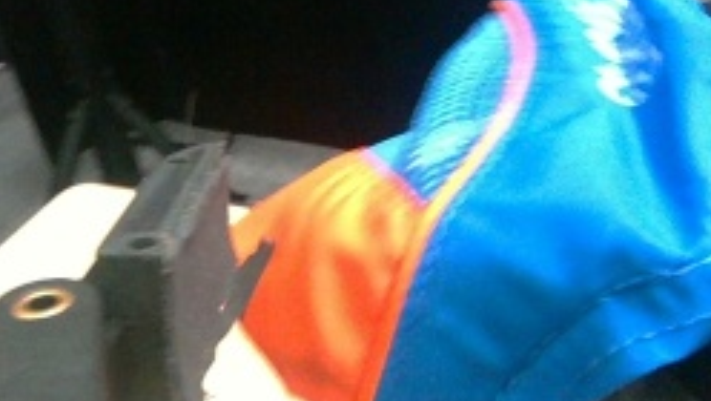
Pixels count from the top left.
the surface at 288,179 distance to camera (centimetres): 173
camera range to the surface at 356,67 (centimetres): 153
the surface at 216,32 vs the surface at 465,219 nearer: surface at 465,219
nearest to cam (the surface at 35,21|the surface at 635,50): surface at 635,50
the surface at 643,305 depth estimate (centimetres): 9
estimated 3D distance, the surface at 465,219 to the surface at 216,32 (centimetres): 161
